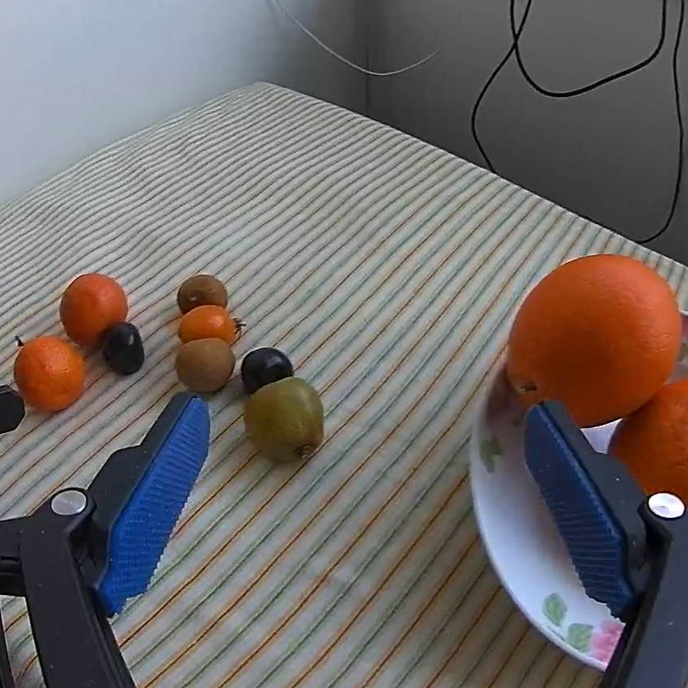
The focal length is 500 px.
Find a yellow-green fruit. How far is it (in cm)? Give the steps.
Location: (283, 417)
Endpoints: (244, 419), (322, 419)
Apparent span = 322 - 244 = 78 px
Actual span ≈ 3.1 cm
Distance = focal length · actual span / apparent span = 500 · 3.1 / 78 = 19.9 cm
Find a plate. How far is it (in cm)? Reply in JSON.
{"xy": [521, 541], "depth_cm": 15.2}
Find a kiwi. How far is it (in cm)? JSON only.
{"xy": [202, 362], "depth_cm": 20.9}
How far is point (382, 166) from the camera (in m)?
0.360
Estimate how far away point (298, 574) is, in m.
0.160
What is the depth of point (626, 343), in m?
0.146
